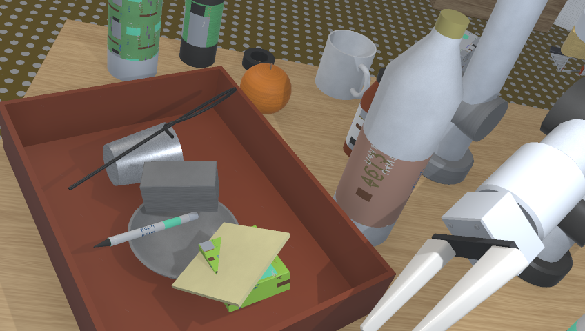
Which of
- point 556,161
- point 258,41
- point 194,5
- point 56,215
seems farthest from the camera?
point 258,41

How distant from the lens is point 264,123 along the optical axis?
74.1 centimetres

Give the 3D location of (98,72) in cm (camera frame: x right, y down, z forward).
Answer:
(-29.7, -14.3, 85.8)

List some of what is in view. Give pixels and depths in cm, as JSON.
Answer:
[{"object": "bottle", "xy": [403, 128], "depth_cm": 59.3}, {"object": "box", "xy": [180, 186], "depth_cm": 61.4}, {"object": "tile", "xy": [234, 265], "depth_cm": 56.8}]

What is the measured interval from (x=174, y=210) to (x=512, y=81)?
7.949ft

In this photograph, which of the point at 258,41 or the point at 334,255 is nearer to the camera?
the point at 334,255

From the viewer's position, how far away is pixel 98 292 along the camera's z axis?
58.8cm

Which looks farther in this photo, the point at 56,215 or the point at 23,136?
the point at 23,136

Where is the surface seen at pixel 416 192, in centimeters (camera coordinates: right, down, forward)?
(18.3, 4.0, 82.6)

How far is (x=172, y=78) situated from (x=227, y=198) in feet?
0.613

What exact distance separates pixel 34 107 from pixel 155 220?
0.668ft

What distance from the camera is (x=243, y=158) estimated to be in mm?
788

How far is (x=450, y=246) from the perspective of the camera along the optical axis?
488 mm

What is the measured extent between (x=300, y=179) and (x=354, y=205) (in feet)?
0.246

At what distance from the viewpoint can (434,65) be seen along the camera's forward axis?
1.835 feet

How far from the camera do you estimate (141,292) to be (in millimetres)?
600

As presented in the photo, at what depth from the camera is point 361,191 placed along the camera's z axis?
26.30 inches

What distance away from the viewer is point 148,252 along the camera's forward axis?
63.0 cm
